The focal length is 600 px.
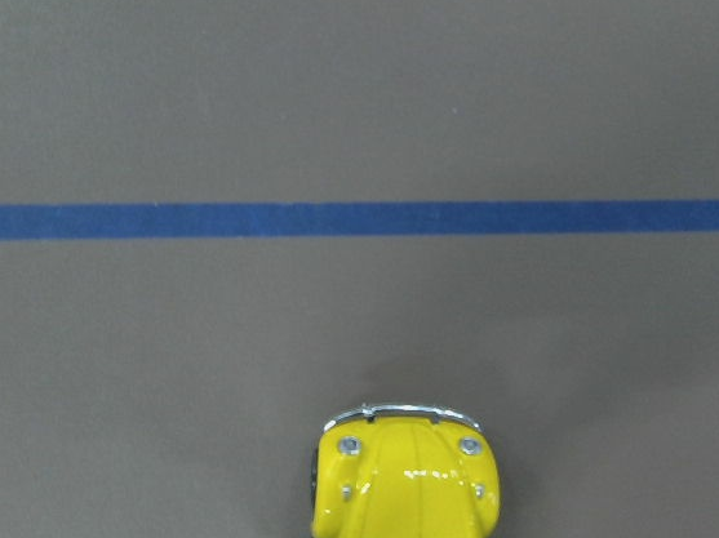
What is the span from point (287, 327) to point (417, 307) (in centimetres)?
3.9

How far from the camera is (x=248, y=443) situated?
0.171 metres

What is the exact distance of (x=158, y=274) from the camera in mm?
172

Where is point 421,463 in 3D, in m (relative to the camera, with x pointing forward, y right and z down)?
(0.140, 0.014, 0.045)

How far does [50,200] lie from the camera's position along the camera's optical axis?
0.171m

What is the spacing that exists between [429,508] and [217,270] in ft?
0.285

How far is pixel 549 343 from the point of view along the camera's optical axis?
18.4cm

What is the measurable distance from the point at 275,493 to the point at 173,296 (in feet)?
0.208

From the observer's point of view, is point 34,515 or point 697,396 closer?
point 34,515

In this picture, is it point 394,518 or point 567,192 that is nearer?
point 394,518

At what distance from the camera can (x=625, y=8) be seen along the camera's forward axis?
195mm

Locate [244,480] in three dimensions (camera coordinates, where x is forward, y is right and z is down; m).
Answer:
(0.171, -0.033, 0.060)

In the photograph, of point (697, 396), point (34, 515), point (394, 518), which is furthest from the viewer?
point (697, 396)

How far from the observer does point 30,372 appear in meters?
0.166

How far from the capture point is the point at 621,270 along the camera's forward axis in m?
0.188

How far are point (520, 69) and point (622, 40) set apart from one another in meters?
0.036

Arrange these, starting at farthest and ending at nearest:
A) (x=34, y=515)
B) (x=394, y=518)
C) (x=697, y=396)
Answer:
(x=697, y=396) > (x=34, y=515) > (x=394, y=518)

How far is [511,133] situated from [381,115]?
42 mm

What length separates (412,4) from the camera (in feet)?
0.618

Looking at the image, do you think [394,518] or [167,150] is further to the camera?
[167,150]

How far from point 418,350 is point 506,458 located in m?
0.042

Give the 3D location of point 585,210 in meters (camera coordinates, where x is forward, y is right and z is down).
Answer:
(0.188, 0.071, -0.018)

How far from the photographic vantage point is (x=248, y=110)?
18.0 centimetres
